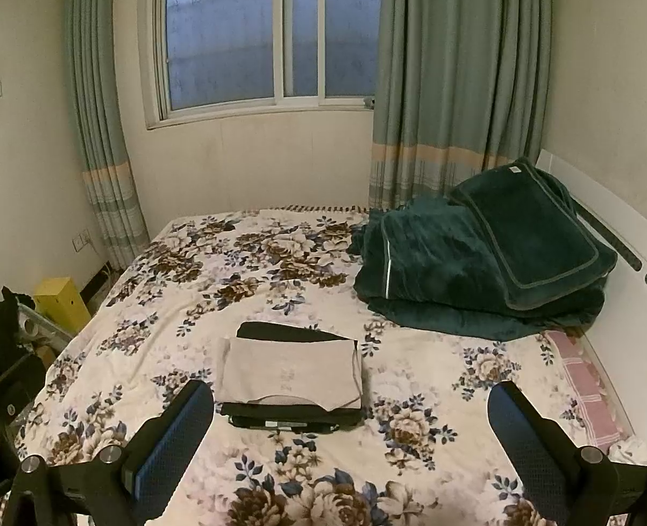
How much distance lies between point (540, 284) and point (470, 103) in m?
0.988

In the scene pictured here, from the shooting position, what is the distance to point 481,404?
0.697m

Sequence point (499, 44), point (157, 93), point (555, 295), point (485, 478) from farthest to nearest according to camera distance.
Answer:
point (157, 93) > point (499, 44) > point (555, 295) > point (485, 478)

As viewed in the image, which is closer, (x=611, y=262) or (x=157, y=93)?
(x=611, y=262)

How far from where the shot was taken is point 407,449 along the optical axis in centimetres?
62.4

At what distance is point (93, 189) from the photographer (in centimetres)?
171.6

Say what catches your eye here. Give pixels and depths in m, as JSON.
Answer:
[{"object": "folded black garment", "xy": [288, 420], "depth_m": 0.636}, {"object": "folded beige garment", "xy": [290, 375], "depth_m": 0.640}, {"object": "pink cloth", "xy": [586, 395], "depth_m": 0.651}, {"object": "floral bed", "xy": [406, 406], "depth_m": 0.718}]

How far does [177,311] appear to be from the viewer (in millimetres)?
1009

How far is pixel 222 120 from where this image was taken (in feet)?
5.274

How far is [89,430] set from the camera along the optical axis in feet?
2.032

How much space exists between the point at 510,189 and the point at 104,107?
6.813ft

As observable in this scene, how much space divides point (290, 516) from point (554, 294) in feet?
2.818

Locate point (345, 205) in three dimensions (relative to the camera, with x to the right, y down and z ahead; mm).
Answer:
(118, -314, 1784)

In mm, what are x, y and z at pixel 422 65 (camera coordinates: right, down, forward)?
(435, -918, 1279)

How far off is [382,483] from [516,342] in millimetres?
585

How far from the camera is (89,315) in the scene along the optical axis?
1.536 metres

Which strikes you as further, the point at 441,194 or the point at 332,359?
the point at 441,194

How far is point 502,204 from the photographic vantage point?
0.995m
